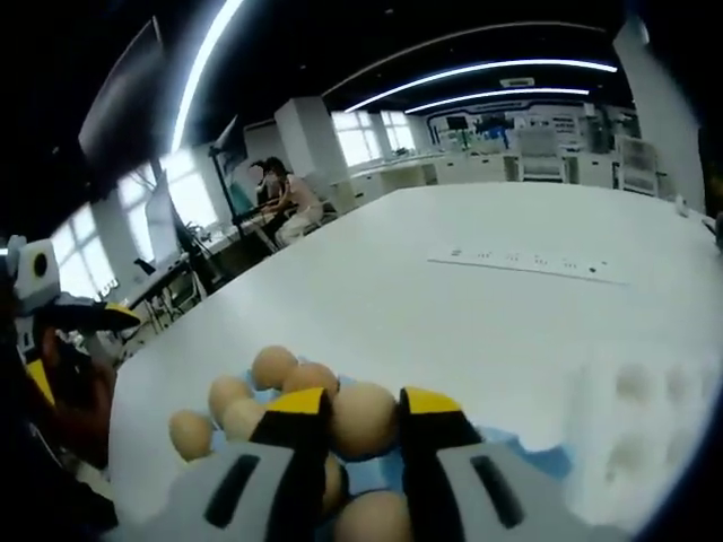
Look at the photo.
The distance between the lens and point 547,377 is 12 centimeters.
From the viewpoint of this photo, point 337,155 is 403 centimeters away.
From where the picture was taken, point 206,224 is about 341 centimeters away.
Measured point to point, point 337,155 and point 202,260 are 410 centimeters apart.
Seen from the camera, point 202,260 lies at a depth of 64 centimeters.
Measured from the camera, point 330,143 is 386 centimeters away.
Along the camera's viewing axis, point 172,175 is 279 centimeters out.
